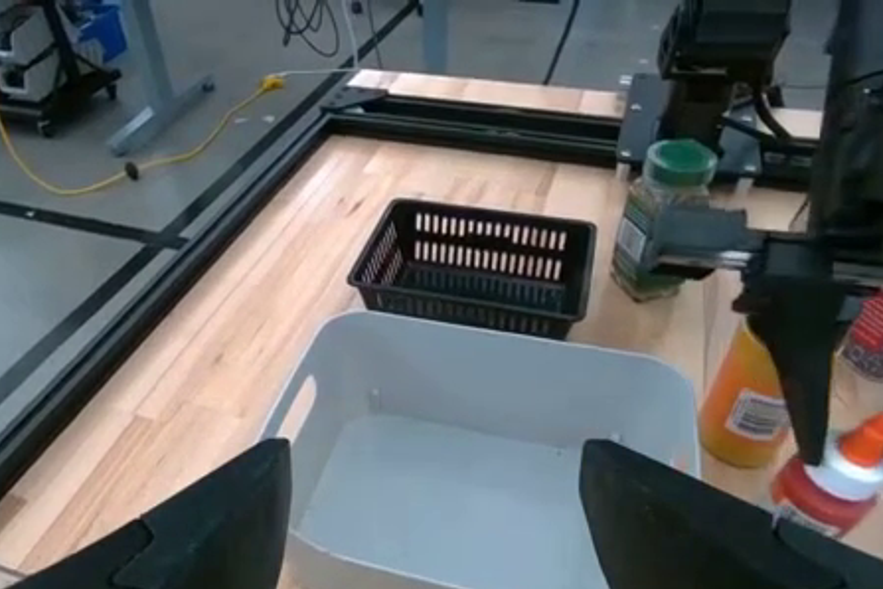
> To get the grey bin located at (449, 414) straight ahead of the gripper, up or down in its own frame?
down
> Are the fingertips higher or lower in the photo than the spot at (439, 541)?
higher
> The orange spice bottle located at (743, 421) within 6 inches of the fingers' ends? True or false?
false
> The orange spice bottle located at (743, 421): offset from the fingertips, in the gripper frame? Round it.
right by 19 centimeters, then down by 10 centimeters, then forward by 22 centimeters
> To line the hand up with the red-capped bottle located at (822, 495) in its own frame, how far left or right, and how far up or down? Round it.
right by 17 centimeters, then down by 9 centimeters
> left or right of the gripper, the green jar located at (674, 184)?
right
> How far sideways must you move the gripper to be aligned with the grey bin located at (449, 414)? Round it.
right by 3 centimeters
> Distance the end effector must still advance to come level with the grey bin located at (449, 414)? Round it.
26 centimeters
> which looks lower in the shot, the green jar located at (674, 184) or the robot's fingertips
the robot's fingertips
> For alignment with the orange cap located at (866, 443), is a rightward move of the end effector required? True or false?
true
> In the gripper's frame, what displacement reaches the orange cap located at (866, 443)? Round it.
right by 18 centimeters, then down by 6 centimeters, then forward by 13 centimeters
